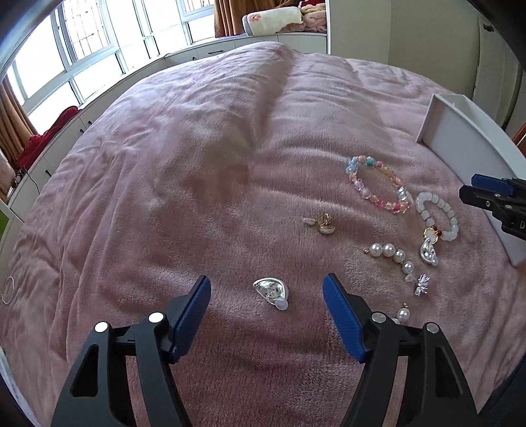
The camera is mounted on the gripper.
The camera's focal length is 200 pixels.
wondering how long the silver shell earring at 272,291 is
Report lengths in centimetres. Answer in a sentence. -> The overall length of the silver shell earring at 272,291 works out to 2.7 centimeters.
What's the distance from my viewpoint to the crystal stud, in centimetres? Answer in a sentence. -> The photo places the crystal stud at a depth of 13.6 centimeters.
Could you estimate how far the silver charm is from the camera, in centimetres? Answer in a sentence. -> The silver charm has a depth from the camera of 15.0 centimeters.
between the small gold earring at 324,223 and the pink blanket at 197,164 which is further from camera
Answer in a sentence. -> In this photo, of the small gold earring at 324,223 and the pink blanket, the more distant one is the pink blanket.
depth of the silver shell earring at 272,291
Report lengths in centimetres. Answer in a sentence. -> Judging by eye, the silver shell earring at 272,291 is 13.8 centimeters from the camera.
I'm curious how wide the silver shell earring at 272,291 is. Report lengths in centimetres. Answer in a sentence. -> Measured across, the silver shell earring at 272,291 comes to 1.8 centimeters.
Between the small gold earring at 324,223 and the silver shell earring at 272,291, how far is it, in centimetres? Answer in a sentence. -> The straight-line distance between the silver shell earring at 272,291 and the small gold earring at 324,223 is 7.2 centimeters.
